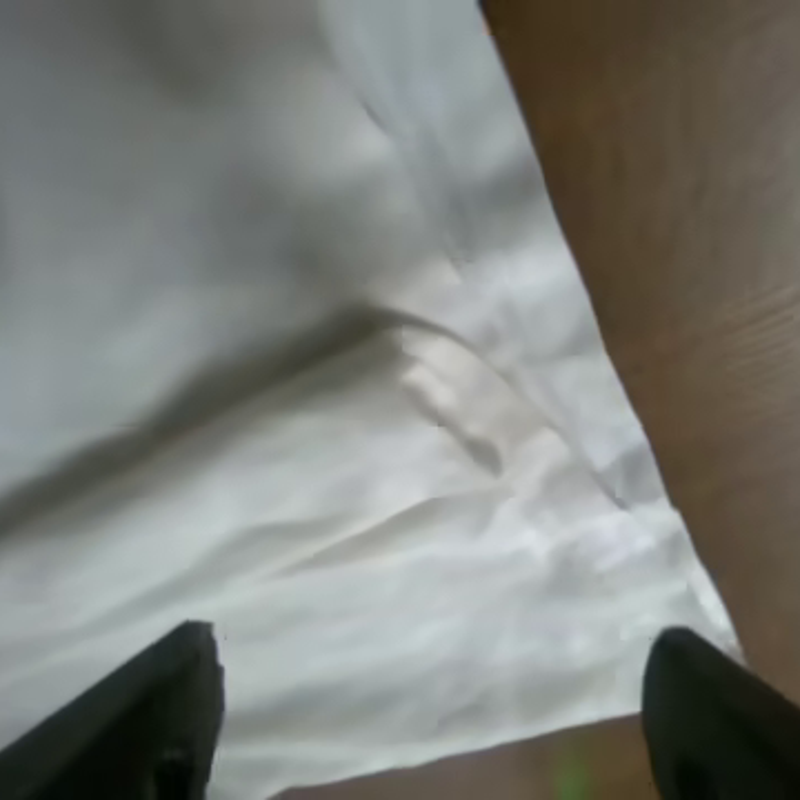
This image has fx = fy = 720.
Distance from the claw tips to the white cloth at pixel [163, 343] is estimated at nine centimetres.
